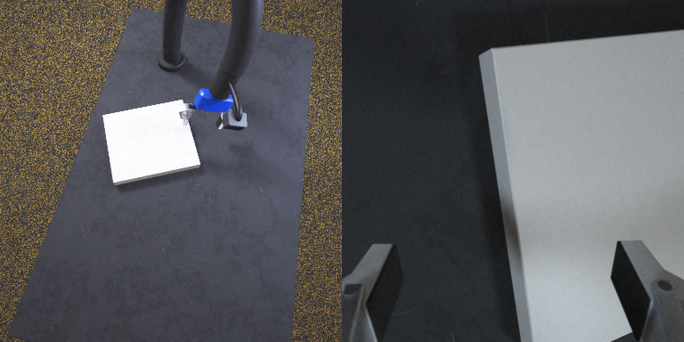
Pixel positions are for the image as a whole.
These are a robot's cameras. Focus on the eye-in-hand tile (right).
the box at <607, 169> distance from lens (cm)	19.9
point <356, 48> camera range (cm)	15.8
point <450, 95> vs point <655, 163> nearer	point <450, 95>
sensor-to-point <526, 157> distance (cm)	17.6
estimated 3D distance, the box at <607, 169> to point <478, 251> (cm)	9.9
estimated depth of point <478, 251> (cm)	20.5
